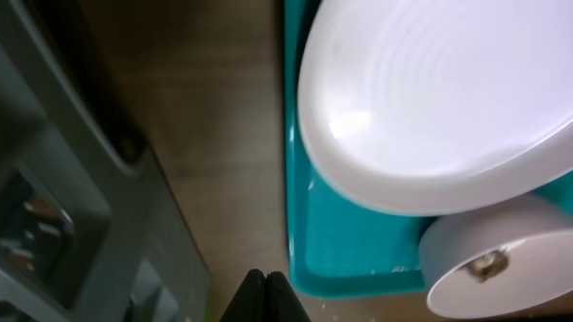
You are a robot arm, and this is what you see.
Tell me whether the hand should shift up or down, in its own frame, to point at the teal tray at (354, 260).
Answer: down
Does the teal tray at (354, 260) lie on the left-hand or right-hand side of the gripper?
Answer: right
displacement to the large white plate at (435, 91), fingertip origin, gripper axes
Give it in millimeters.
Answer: 91 right, 39 up and 98 forward
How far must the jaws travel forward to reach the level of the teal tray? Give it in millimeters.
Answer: 146
